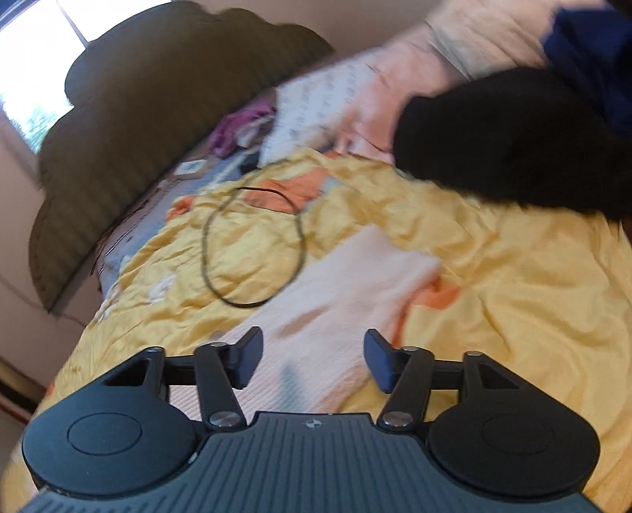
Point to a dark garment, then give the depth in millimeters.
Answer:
[513, 134], 167 millimeters

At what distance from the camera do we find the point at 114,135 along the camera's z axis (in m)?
0.94

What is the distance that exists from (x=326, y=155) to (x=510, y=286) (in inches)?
12.51

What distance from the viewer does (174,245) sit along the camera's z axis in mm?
434

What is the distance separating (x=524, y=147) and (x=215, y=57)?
4.805 ft

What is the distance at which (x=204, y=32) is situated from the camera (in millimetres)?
1029

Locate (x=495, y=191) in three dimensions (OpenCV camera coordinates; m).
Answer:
(0.146, -0.060, 0.198)

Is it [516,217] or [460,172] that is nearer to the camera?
[516,217]

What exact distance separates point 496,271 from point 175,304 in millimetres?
316

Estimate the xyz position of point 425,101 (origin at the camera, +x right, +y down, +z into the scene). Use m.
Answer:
(0.114, -0.167, 0.249)

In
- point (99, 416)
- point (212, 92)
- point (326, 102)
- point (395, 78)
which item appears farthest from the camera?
point (212, 92)

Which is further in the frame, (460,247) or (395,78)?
(395,78)

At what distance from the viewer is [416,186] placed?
0.27 m

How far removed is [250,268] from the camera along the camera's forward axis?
280 millimetres

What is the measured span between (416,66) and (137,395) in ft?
1.80

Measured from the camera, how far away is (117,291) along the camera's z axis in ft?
1.54

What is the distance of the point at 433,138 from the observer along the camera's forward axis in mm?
246

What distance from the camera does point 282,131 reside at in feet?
1.93

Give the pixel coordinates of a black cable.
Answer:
[253, 244]
